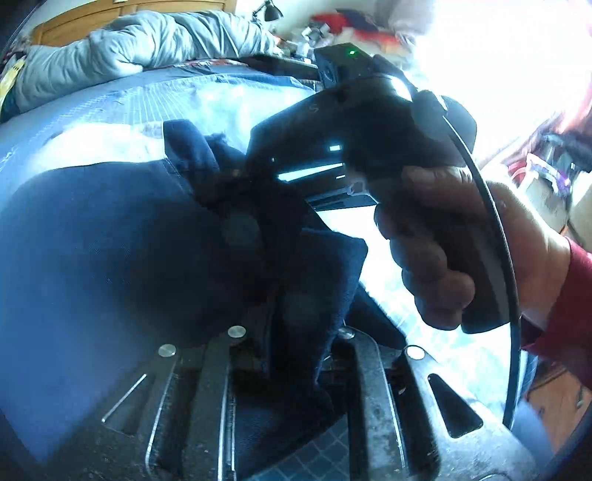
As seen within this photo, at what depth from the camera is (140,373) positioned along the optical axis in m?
0.055

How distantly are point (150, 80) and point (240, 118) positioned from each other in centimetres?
49.9

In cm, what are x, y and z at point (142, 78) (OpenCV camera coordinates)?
(-50.9, -55.8, 49.6)

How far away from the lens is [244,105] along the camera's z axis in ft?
1.279

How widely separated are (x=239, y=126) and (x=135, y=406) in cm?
35.2

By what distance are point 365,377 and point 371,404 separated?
1.1 centimetres

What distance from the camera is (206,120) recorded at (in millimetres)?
303

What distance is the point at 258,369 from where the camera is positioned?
71mm

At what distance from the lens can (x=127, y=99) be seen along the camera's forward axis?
322 millimetres

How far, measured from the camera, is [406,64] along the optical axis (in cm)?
91.7

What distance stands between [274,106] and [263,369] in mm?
501

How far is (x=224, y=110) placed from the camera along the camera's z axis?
0.347 metres

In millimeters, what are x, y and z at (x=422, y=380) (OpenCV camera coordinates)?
(42, 44, 54)

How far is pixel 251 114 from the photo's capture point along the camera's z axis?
36.0cm

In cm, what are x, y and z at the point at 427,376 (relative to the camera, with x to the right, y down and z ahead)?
(4.5, 4.4, 5.5)

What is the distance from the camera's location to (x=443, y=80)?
85.6 cm
